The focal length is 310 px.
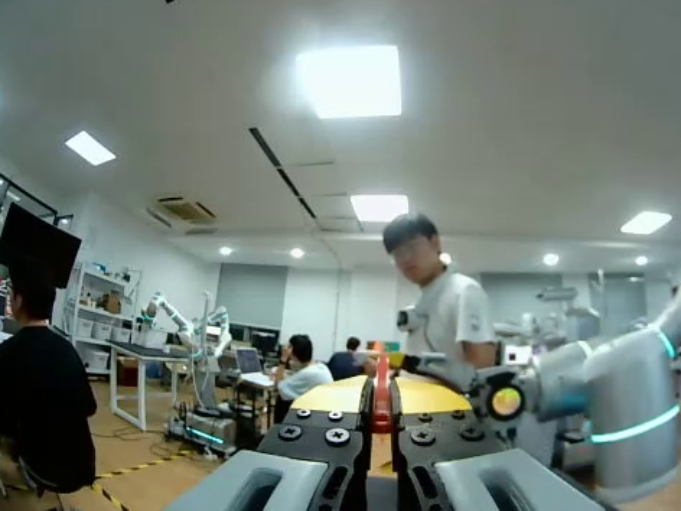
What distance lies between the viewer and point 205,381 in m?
2.490

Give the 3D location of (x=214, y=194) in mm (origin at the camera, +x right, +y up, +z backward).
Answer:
(-1515, 705, -3367)

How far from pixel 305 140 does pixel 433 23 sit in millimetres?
1399

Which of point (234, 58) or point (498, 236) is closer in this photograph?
point (234, 58)

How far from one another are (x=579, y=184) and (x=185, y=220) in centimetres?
506.1

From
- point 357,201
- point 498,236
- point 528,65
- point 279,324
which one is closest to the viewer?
point 528,65

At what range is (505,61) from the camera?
1334mm

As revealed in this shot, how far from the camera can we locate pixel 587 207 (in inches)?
106.38

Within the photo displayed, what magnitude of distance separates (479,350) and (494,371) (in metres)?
0.562

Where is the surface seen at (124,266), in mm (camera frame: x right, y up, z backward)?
(-3479, -193, -3999)

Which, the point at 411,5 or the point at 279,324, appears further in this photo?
the point at 279,324

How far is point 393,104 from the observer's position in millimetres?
1804

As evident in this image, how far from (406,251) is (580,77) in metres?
1.669

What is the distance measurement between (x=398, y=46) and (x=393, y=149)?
39.51 inches

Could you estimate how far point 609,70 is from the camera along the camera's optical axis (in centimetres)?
106.4

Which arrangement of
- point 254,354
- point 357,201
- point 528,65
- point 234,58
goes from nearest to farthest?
1. point 528,65
2. point 234,58
3. point 254,354
4. point 357,201

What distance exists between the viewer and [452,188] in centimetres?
283.1

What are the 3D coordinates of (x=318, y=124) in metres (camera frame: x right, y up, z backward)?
(-0.191, 0.976, -2.155)

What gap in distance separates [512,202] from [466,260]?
1.773 meters

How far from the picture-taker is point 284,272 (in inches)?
213.17

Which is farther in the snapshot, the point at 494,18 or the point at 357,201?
the point at 357,201

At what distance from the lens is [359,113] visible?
1919 millimetres

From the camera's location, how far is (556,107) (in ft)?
5.079
